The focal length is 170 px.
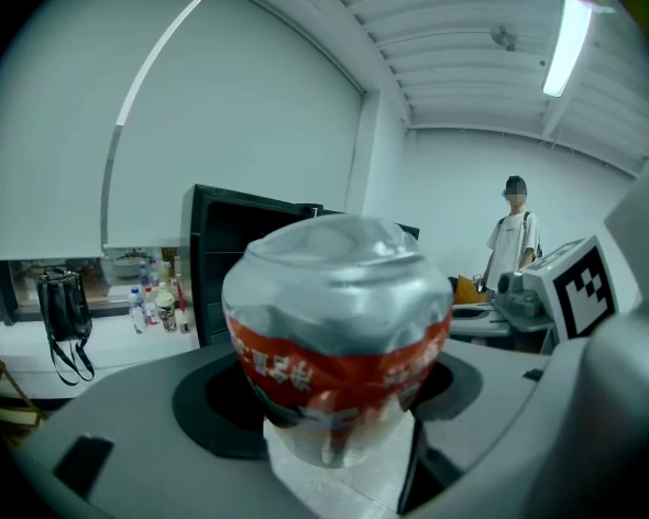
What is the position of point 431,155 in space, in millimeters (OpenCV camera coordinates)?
(1523, -1478, 1866)

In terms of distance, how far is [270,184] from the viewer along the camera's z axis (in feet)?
3.28

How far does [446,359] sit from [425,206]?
2.51 meters

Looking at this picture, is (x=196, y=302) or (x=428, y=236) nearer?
(x=196, y=302)

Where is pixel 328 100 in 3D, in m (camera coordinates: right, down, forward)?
(0.025, -1.376, 1.096)

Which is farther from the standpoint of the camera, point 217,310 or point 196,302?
point 217,310

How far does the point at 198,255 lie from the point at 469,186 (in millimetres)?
2745

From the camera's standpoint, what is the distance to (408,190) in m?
2.12

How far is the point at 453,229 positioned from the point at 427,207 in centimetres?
46.8

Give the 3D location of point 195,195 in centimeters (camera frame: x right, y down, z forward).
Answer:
(-28.4, -13.9, 29.8)

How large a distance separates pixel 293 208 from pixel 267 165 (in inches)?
26.50

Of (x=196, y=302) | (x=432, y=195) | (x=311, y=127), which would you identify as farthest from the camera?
(x=432, y=195)

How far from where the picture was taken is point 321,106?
1074 mm

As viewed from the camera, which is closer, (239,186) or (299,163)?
(239,186)

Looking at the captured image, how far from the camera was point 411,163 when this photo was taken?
2.04m

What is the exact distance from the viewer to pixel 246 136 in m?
0.79

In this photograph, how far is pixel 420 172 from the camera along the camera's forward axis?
1.99m

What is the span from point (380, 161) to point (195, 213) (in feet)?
6.00

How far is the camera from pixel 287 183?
1.09 m

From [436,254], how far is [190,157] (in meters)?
2.64

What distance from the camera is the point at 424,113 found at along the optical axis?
1.71m

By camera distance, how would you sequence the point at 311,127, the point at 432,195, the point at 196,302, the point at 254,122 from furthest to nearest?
the point at 432,195 → the point at 311,127 → the point at 254,122 → the point at 196,302

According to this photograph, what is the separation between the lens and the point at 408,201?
7.016 feet
